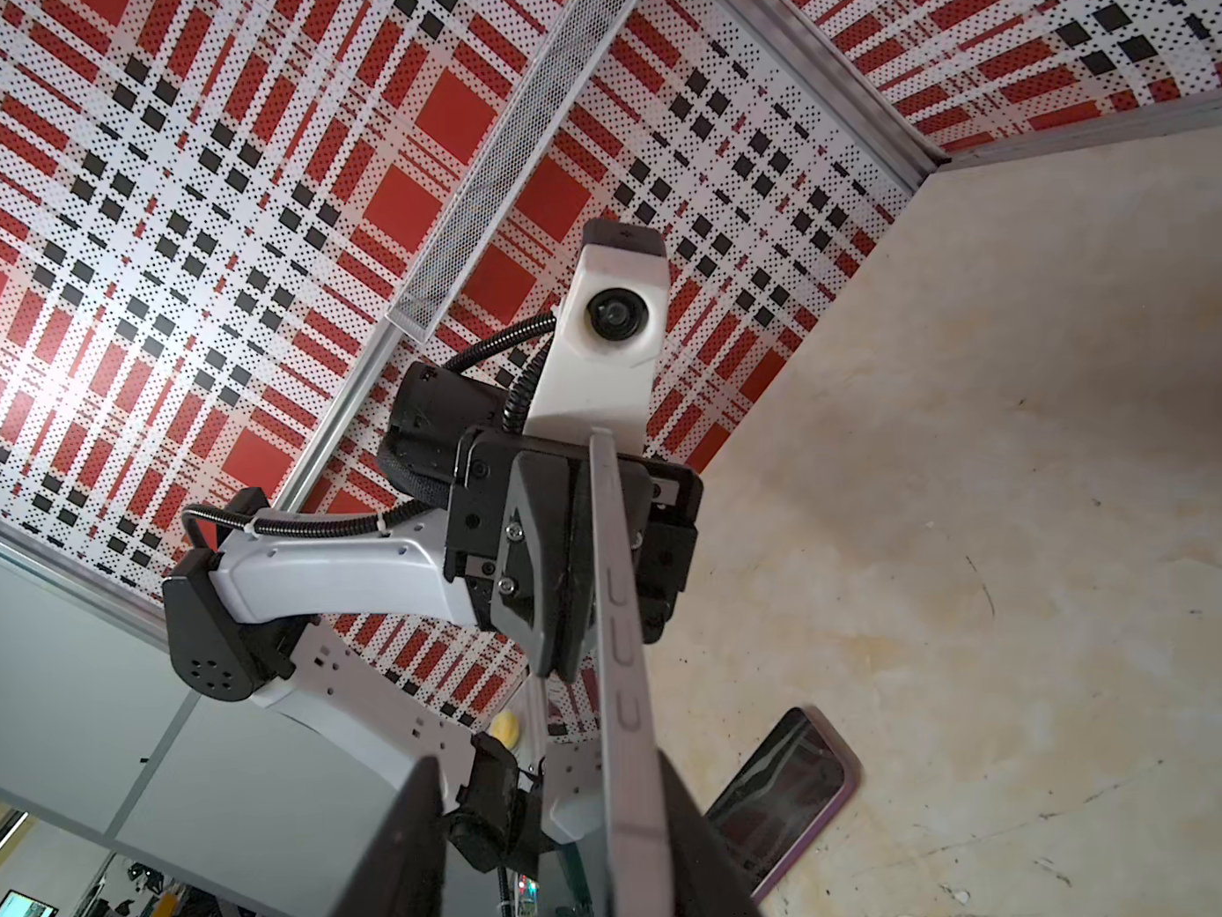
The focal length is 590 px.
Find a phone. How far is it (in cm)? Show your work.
Position in the image: (792, 787)
Edge pixels: (742, 768), (818, 833)
Apparent size = √((818 − 742)² + (833 − 768)²) = 100 px
Physical size ≈ 6.6 cm
Distance from the camera = focal length × physical size ÷ apparent size = 590 × 6.6 ÷ 100 = 38.9 cm
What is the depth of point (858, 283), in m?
0.685
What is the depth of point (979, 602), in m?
0.375
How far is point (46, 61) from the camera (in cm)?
63.7
